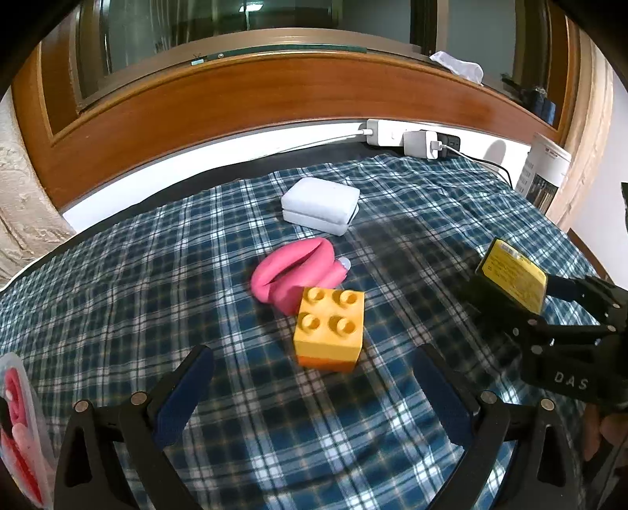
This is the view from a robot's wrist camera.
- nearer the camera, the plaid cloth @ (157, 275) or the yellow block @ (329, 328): the yellow block
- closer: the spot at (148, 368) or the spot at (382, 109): the spot at (148, 368)
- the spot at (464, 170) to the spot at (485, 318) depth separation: 0.178 m
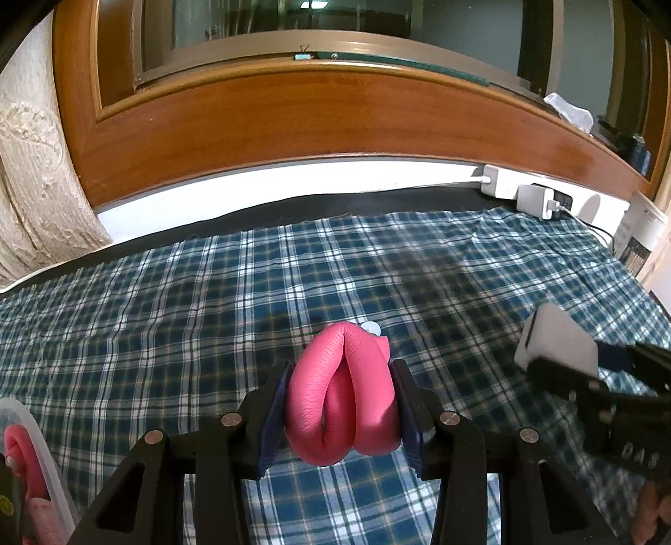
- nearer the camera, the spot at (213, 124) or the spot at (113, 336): the spot at (113, 336)
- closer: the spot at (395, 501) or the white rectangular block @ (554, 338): the spot at (395, 501)
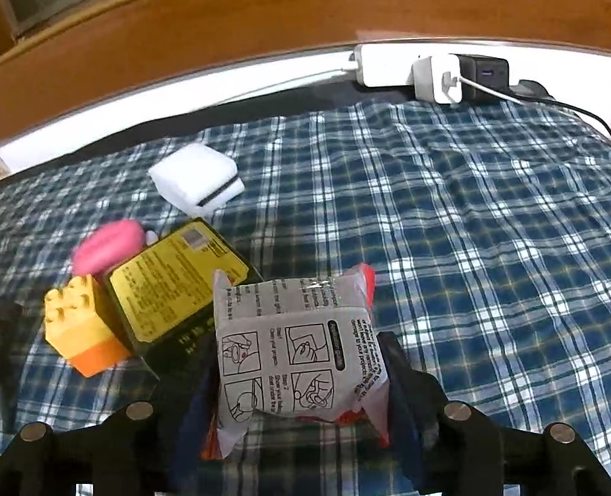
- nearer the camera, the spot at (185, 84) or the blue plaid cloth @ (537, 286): the blue plaid cloth @ (537, 286)
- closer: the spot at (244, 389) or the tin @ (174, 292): the spot at (244, 389)
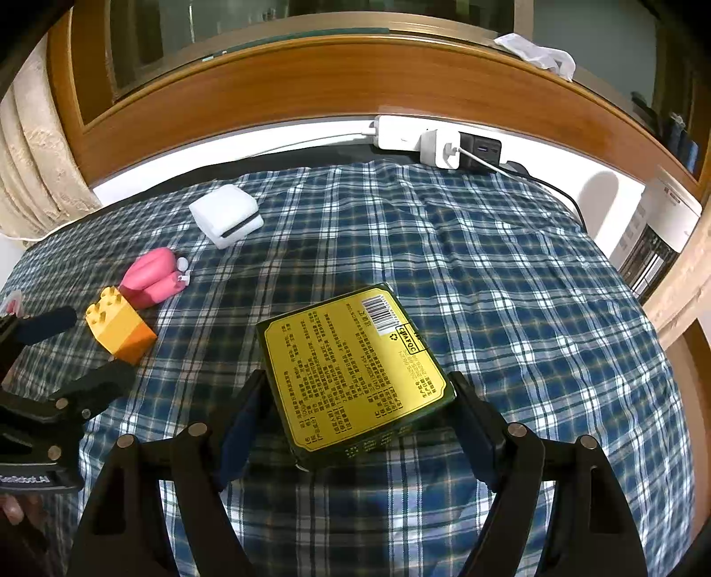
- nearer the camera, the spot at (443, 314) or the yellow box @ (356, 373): the yellow box @ (356, 373)
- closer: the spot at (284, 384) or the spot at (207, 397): the spot at (284, 384)
